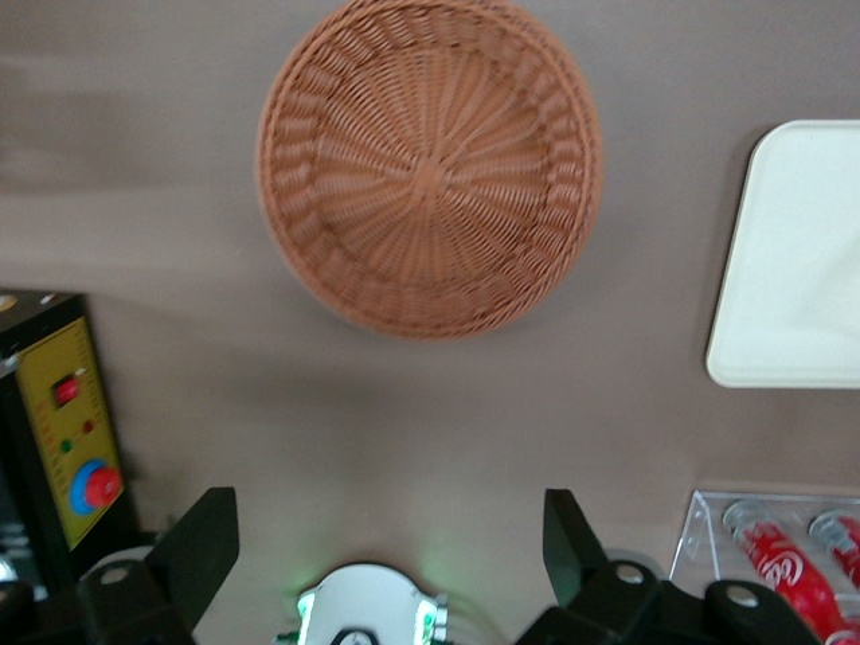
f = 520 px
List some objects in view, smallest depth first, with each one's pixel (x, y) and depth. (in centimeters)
- round wicker basket: [427, 168]; 47.4 cm
- white plastic tray: [789, 309]; 53.0 cm
- black yellow control box: [66, 505]; 53.5 cm
- red Coca-Cola can: [778, 561]; 53.7 cm

